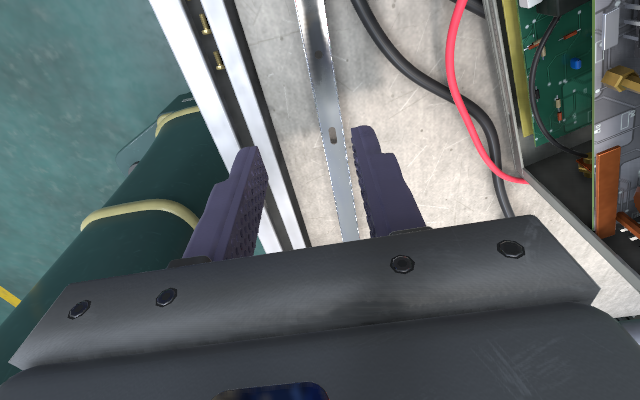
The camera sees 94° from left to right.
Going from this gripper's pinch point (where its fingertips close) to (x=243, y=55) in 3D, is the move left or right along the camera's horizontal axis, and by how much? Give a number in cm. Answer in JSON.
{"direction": "left", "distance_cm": 4.5}

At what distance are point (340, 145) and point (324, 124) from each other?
0.022 metres

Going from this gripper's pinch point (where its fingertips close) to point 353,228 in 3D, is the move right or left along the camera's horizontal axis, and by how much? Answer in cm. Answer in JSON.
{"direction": "right", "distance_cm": 3.9}

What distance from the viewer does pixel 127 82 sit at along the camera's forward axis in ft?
3.250

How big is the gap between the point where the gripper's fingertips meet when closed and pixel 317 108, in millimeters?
77

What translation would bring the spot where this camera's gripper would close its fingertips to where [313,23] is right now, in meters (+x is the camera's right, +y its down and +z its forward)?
(0.002, -0.084, 0.031)

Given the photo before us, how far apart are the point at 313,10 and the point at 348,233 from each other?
0.188 meters

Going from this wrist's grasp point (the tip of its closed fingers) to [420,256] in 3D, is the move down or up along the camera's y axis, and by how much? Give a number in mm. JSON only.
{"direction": "down", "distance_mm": 35}

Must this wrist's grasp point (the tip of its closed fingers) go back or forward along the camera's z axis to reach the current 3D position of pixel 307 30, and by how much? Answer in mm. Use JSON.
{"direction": "forward", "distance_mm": 34}

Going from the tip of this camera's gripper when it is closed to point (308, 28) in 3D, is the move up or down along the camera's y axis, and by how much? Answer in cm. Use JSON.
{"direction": "up", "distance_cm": 8.2}

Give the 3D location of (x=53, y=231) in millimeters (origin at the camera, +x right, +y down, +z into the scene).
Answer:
(-1234, 146, 1387)

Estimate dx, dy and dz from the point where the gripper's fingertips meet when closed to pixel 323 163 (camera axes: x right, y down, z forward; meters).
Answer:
(0.009, -0.008, 0.103)

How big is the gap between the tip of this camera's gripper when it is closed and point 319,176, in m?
0.112

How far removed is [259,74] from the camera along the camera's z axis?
0.209 meters

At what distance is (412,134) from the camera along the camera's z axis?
24.0cm

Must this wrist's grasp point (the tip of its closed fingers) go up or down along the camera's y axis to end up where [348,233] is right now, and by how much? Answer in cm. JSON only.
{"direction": "down", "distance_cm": 5.6}

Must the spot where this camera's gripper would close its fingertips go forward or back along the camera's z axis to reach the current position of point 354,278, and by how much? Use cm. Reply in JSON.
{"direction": "back", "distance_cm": 9.2}

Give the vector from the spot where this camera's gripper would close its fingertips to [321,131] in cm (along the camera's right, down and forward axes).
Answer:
(0.7, -2.9, 7.5)

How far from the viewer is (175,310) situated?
0.202 ft
